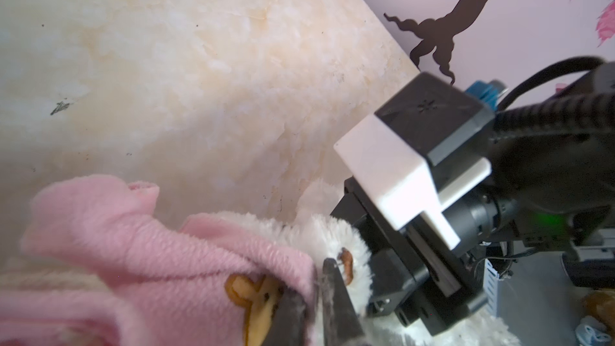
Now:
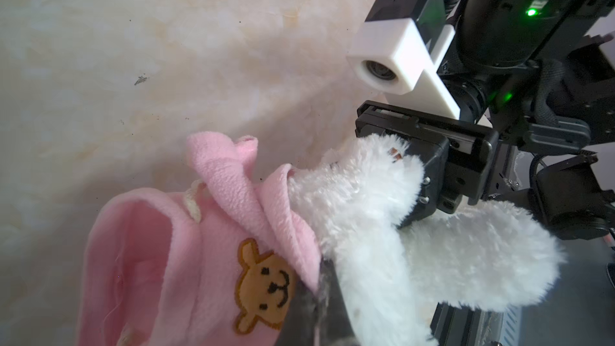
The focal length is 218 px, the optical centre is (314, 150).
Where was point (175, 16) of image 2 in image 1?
[110, 19]
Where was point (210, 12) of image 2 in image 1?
[158, 14]
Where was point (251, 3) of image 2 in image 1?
[211, 2]
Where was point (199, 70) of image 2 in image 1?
[145, 89]
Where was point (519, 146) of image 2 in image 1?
moved
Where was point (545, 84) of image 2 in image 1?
moved
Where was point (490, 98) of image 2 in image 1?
moved
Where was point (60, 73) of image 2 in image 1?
out of view
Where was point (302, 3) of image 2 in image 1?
[271, 2]
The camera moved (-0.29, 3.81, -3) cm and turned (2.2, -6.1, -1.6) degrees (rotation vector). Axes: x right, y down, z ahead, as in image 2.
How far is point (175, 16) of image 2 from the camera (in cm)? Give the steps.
Match in image 1: (110, 19)
Lens distortion: small, but non-square pixels can throw off triangulation
Depth ≈ 27.4 cm
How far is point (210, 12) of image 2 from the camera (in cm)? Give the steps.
Match in image 1: (158, 14)
Lens distortion: small, but non-square pixels can throw off triangulation
Depth ≈ 30.0 cm
